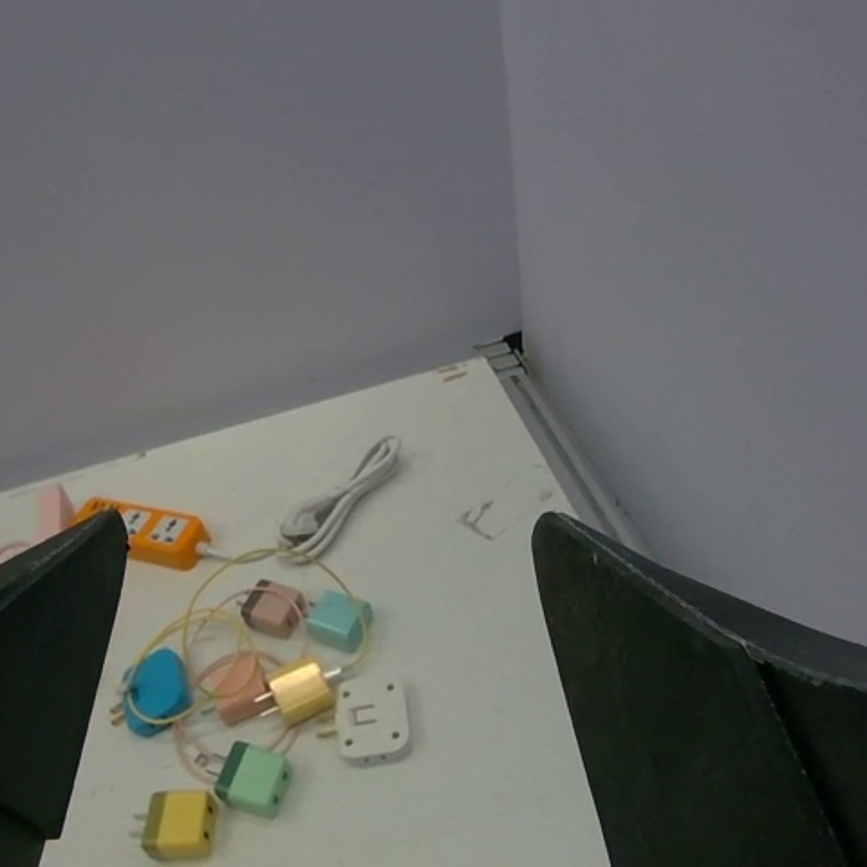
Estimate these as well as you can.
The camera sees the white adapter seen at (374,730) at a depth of 53.7 centimeters.
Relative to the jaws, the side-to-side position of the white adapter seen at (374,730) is 3.2 centimeters right.
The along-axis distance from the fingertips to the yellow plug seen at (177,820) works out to 3.4 centimeters.
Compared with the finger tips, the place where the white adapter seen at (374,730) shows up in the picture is lower.
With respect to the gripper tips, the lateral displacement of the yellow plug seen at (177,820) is 11.1 centimeters left.
